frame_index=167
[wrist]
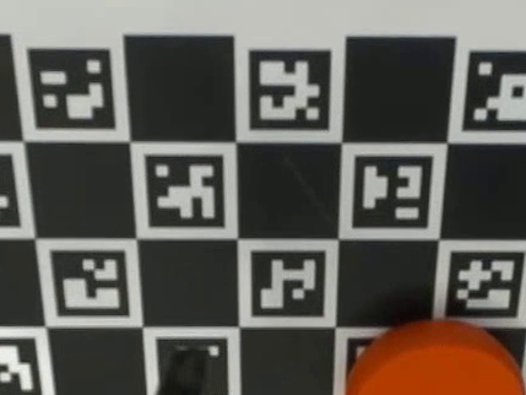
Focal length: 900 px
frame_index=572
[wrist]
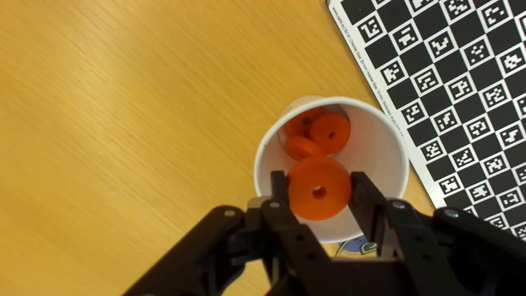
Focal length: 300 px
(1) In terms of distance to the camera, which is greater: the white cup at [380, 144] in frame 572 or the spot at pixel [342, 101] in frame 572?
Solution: white cup at [380, 144] in frame 572
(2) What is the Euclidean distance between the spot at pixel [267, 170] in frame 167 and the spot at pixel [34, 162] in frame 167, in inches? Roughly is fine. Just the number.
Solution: 2
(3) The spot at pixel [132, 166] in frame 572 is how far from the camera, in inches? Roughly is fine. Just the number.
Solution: 12
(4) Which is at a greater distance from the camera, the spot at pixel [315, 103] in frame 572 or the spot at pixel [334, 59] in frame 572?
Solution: spot at pixel [334, 59] in frame 572
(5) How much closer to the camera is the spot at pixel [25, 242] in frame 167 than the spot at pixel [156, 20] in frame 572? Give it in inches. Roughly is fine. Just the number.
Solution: 3
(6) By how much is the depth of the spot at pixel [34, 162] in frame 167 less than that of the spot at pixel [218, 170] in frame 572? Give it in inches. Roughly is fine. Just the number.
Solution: 5
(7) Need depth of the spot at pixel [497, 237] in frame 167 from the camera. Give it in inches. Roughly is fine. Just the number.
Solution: 7
